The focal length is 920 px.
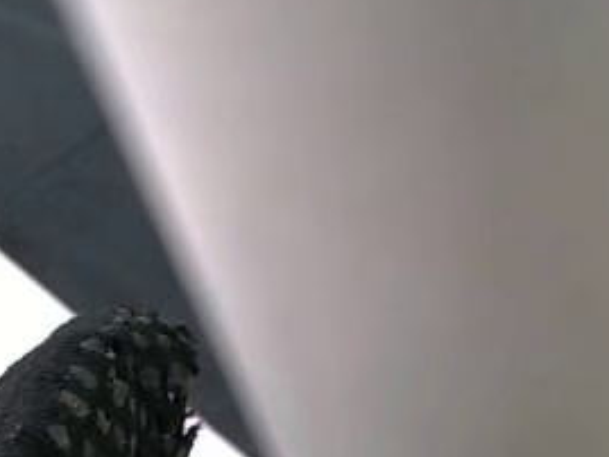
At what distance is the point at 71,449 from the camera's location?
2.77 inches

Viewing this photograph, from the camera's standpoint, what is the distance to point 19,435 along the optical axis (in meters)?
0.068

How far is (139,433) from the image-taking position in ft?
0.272

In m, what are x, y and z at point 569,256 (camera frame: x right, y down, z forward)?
(0.016, 0.002, 0.056)

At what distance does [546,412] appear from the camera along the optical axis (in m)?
0.063

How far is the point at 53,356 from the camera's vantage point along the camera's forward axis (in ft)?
0.268

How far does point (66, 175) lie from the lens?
0.332 metres

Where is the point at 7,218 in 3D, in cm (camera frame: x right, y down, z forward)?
(-9.7, -0.3, 31.6)

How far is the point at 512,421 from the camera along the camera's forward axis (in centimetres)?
6.3

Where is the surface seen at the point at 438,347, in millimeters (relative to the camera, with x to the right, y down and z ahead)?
(9, 8, 59)

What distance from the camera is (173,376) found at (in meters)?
0.092

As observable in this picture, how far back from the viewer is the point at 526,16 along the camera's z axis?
53mm
